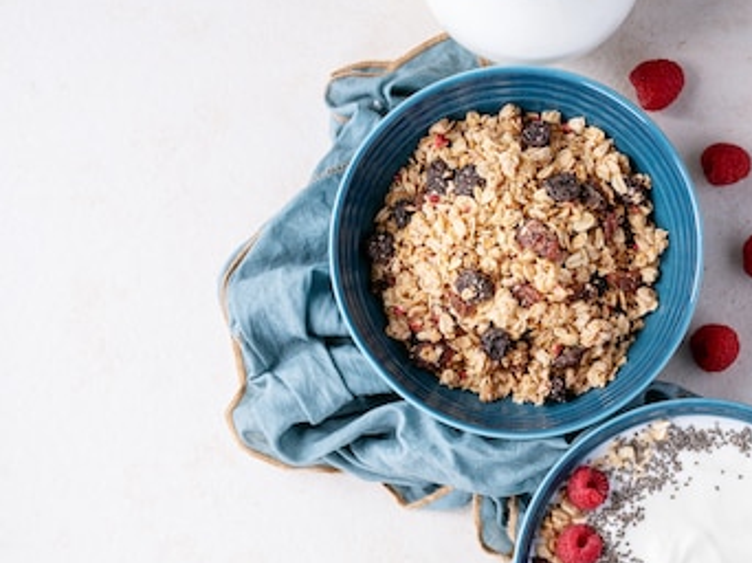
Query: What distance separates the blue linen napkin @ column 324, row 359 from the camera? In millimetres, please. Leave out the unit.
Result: 892
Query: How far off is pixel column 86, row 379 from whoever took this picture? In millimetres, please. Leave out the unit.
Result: 928
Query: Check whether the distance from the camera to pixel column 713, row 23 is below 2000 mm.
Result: yes
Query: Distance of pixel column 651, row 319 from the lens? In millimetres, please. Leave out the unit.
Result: 878
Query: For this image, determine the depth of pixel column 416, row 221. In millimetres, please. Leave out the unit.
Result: 865
